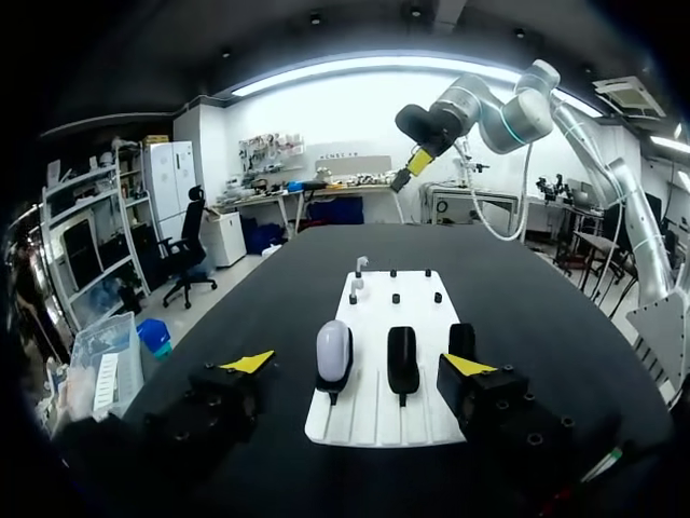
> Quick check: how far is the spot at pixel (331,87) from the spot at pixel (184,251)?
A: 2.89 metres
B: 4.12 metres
A
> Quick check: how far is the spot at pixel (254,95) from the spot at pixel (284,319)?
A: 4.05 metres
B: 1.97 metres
A
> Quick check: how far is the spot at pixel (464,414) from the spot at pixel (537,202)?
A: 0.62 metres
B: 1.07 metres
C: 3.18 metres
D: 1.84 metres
C
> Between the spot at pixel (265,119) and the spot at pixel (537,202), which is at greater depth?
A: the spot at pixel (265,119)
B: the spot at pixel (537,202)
A
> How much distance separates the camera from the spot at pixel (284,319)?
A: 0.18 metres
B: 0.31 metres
B
